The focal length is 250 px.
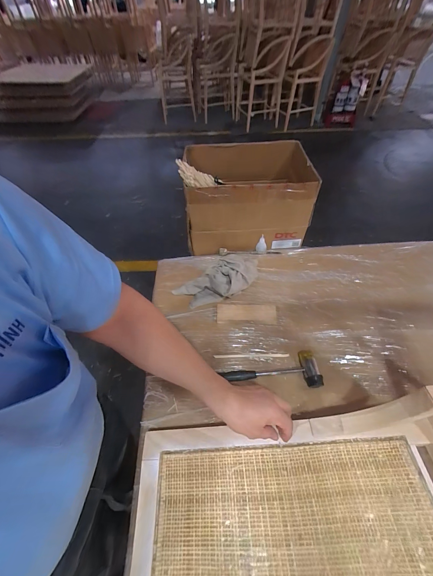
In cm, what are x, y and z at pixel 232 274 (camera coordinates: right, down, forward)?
(4.4, -3.8, 67.3)

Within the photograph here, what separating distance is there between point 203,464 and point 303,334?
381 millimetres

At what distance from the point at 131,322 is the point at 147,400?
30.6 centimetres

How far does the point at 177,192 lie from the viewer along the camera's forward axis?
2380mm

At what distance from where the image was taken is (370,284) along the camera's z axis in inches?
29.31

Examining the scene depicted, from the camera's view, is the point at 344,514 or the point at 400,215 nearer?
the point at 344,514

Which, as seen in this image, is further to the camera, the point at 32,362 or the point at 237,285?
the point at 237,285

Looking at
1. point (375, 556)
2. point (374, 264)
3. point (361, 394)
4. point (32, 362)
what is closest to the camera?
point (32, 362)

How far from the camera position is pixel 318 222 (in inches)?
89.89

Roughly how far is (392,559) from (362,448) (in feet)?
0.430

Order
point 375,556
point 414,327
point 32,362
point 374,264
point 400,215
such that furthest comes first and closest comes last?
point 400,215
point 374,264
point 414,327
point 375,556
point 32,362

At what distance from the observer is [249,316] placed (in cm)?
67.2

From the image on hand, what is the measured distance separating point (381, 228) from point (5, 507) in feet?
8.270

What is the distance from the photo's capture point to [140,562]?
1.390ft

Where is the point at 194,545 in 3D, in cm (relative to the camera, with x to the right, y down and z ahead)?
(-3.7, 42.2, 41.5)

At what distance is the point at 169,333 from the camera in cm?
39.3

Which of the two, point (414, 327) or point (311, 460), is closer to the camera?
point (311, 460)

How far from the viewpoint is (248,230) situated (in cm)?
78.9

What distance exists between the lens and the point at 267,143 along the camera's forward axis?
83.5 cm

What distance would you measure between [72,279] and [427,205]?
8.930 ft

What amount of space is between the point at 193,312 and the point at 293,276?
0.334 metres

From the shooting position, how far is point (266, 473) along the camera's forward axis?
447 mm

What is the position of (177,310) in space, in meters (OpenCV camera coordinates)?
(-0.113, 0.066, 0.722)
